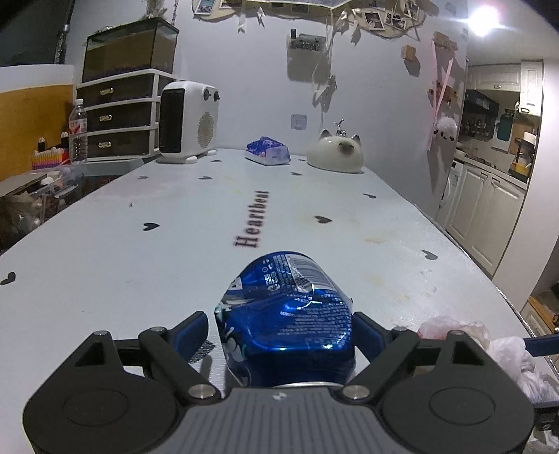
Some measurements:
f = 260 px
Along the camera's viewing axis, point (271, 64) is 727 millimetres out.
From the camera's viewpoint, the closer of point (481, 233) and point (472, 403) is point (472, 403).
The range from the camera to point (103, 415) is 44 millimetres.
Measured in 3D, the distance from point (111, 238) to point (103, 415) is 293 millimetres.
